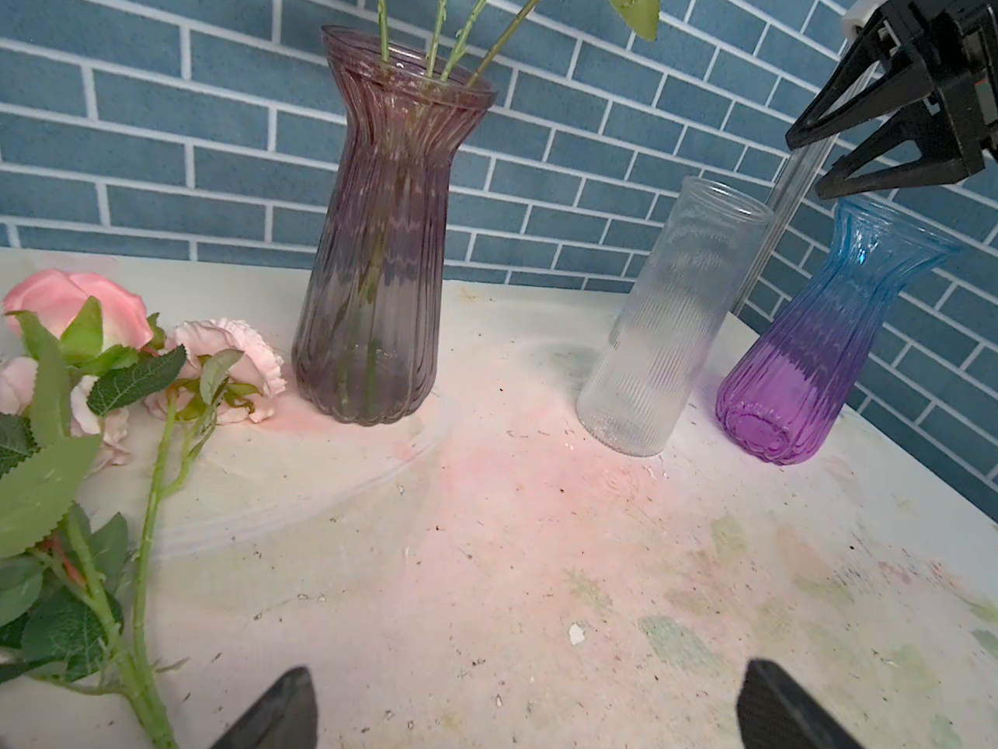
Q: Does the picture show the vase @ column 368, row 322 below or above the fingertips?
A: The vase @ column 368, row 322 appears above the fingertips in the picture.
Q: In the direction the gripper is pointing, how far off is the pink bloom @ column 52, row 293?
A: Approx. 20.0 centimetres.
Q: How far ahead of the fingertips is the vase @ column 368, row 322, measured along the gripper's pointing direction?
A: The vase @ column 368, row 322: 25.3 centimetres.
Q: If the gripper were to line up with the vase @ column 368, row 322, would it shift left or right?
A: Looks like left.
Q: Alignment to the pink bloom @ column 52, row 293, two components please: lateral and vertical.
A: 25.0 centimetres to the left and 0.0 centimetres up should do it.
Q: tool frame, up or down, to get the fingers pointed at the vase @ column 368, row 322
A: For pointing at the vase @ column 368, row 322, the required vertical shift in the end effector's frame is down.
